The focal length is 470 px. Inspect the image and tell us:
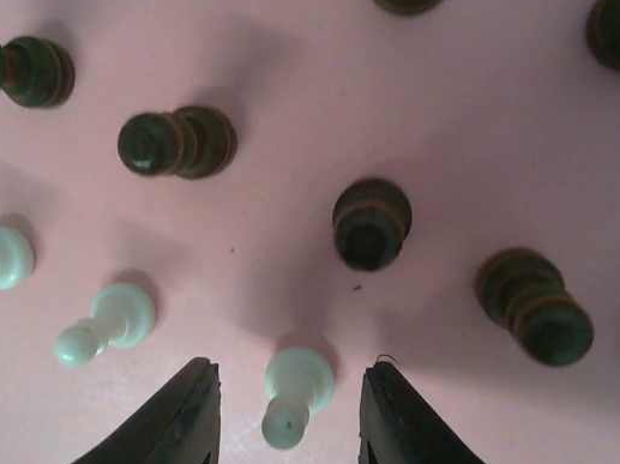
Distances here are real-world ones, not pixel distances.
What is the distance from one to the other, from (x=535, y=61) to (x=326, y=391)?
0.079 meters

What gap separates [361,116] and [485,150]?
25mm

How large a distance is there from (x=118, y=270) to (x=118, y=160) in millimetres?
27

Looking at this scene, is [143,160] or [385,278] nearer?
[143,160]

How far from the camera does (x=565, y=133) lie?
9.0cm

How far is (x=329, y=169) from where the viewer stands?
99 millimetres

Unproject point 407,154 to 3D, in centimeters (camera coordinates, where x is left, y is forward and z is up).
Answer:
(-2.0, 9.6, 1.6)

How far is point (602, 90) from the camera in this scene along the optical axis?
8.8 centimetres

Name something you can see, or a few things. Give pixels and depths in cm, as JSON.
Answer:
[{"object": "pink tray", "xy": [265, 41], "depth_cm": 9.6}, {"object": "white pawn", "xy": [299, 383], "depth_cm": 10.1}]

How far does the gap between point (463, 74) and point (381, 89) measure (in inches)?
0.62

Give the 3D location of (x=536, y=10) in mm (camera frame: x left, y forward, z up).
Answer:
(-42, 87, 41)

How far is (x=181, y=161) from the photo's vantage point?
8.2 cm

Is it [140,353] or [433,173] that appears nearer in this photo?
[433,173]

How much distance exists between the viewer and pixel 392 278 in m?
0.101

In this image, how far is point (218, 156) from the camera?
0.095 metres

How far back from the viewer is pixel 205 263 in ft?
0.354

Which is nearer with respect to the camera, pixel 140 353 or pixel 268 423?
pixel 268 423

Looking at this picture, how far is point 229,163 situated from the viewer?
0.102 meters
